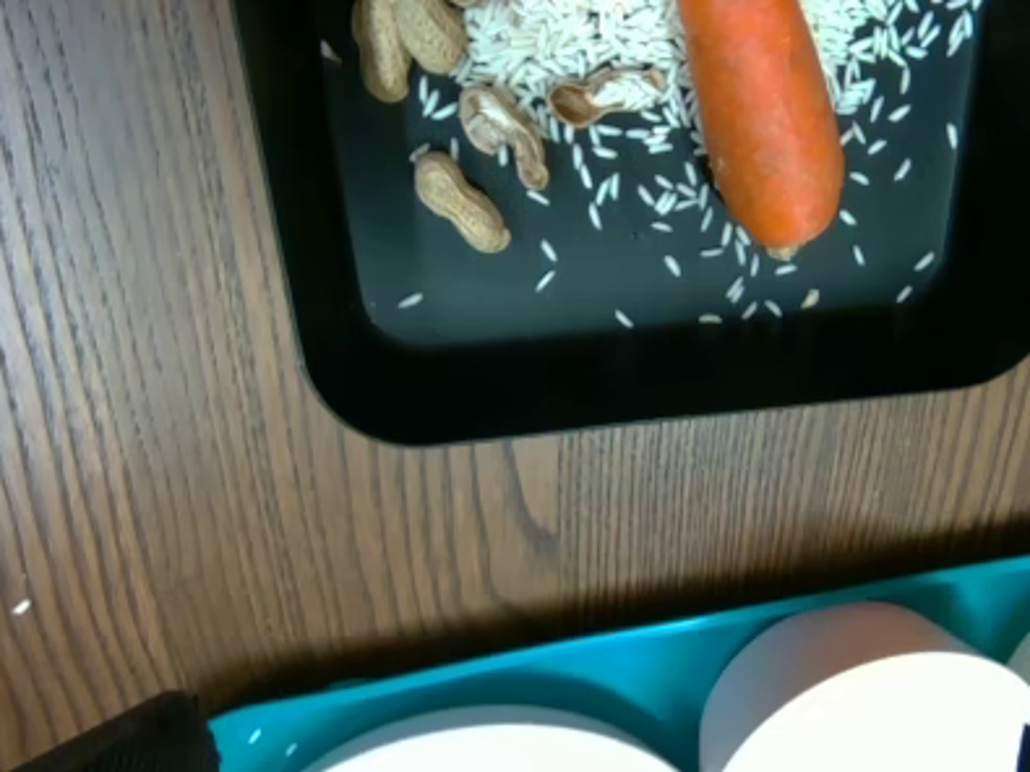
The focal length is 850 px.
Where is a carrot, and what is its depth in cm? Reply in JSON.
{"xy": [762, 95], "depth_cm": 18.7}
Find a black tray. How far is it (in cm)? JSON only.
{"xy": [507, 361], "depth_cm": 22.9}
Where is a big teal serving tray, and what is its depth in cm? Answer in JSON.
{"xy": [629, 676], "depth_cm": 29.1}
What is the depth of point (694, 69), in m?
0.193
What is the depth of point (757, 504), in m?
0.274
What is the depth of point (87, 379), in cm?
21.6
